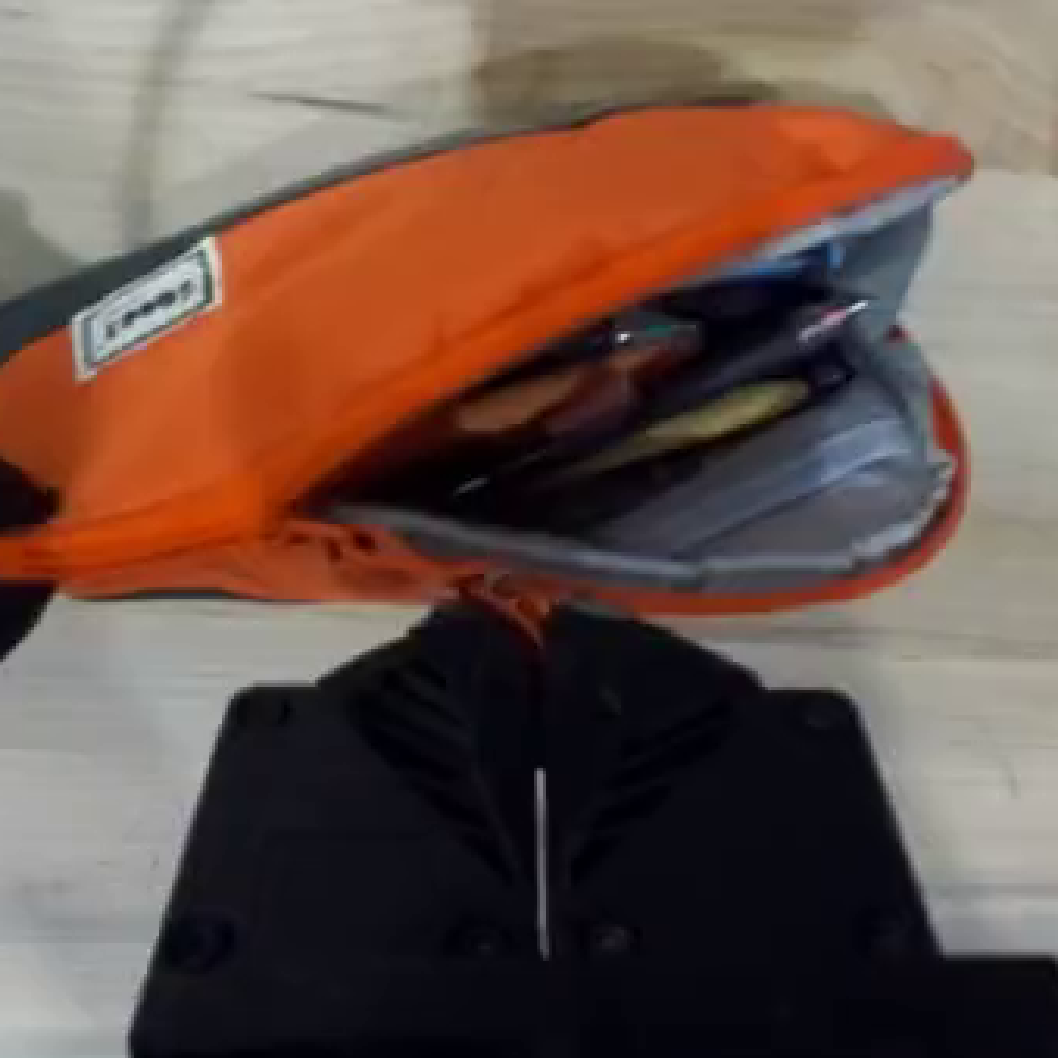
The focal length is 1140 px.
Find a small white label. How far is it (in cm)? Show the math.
Position in the image: (157, 301)
Opposite edges: (75, 350), (219, 267)
Span in the image = sqrt((219 - 75)^2 + (350 - 267)^2) = 166 px
Physical span ≈ 3.6 cm
Depth = focal length * physical span / span in the image = 1140 * 3.6 / 166 = 24.7 cm
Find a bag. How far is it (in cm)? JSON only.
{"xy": [204, 379], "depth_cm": 22.9}
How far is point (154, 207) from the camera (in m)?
0.275
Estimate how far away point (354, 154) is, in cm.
27.4
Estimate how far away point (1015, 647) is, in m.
0.342
